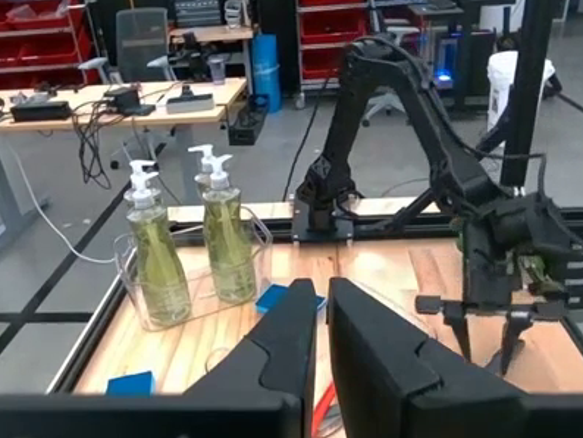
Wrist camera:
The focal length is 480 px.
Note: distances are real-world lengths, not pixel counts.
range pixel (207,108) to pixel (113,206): 132 cm
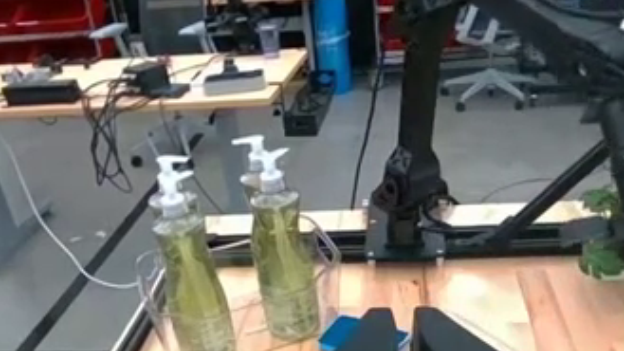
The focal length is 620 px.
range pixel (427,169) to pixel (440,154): 263 cm
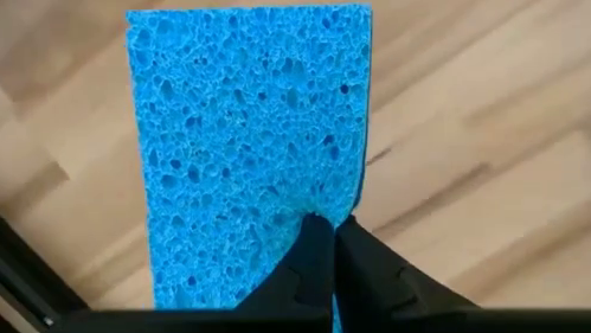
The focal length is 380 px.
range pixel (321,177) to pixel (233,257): 4 cm
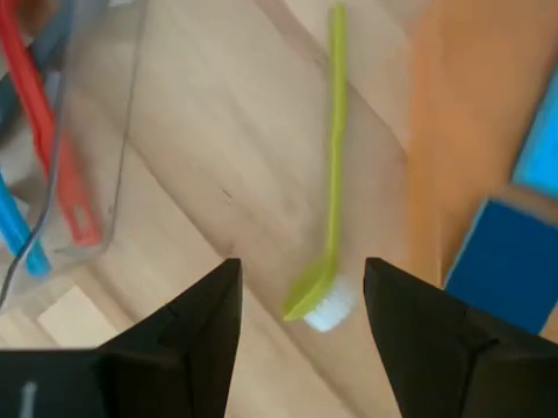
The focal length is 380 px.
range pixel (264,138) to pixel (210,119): 4 cm
